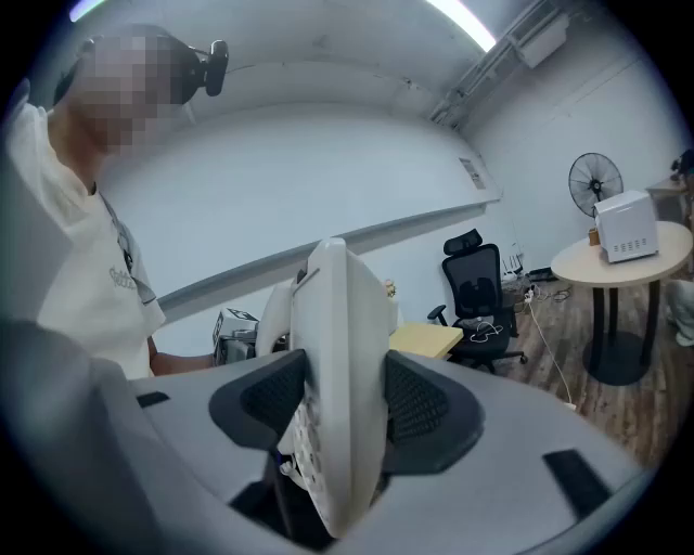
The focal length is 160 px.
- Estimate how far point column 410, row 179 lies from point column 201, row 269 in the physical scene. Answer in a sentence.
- The distance of point column 201, row 269 from point column 410, row 179 is about 1829 mm.
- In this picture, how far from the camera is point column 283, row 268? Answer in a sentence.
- Point column 283, row 268 is at a depth of 1133 mm.
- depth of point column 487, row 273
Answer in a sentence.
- Along the camera's viewing axis, point column 487, row 273 is 1099 mm out.
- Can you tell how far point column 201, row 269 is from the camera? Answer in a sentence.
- The distance from the camera to point column 201, row 269 is 835 mm.
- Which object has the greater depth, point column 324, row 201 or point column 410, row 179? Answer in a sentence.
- Of the two, point column 324, row 201 and point column 410, row 179, the farther is point column 410, row 179.
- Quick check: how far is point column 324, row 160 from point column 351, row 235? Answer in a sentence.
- The direct distance between point column 324, row 160 and point column 351, row 235 works out to 664 mm.
